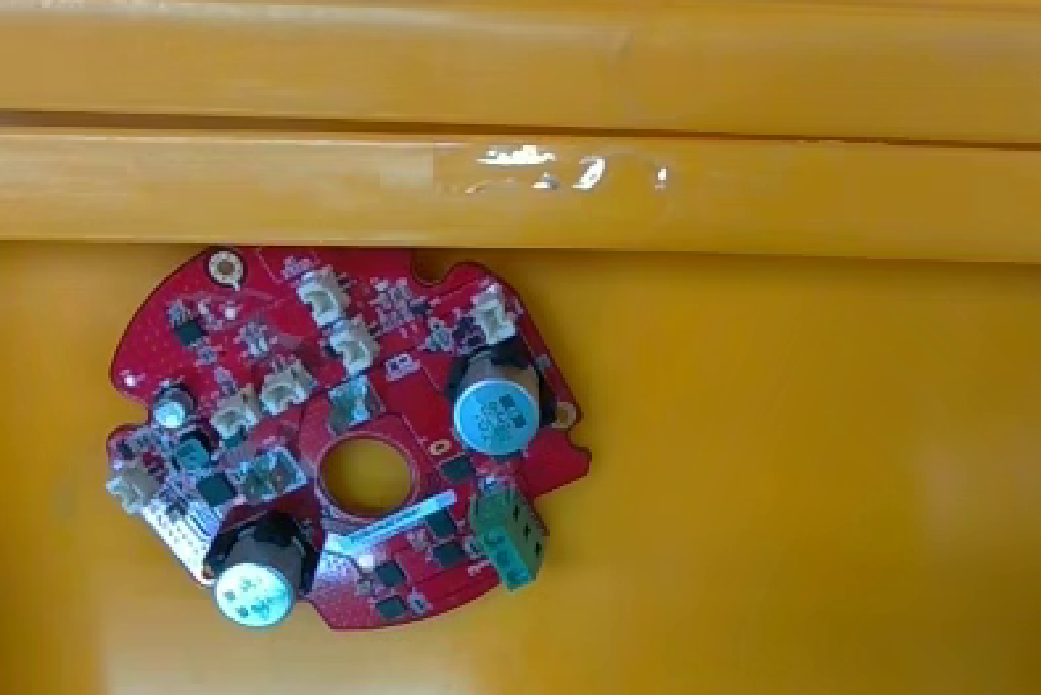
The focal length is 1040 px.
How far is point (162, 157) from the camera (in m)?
0.14
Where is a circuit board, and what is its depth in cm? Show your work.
Pixel: (244, 387)
Endpoints: (112, 438), (569, 438)
Size in the image = 569 - 112 = 457 px
Physical size: about 9.2 cm
Distance = focal length * physical size / size in the image = 1040 * 9.2 / 457 = 20.9 cm
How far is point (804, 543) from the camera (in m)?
0.23
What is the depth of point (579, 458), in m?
0.22
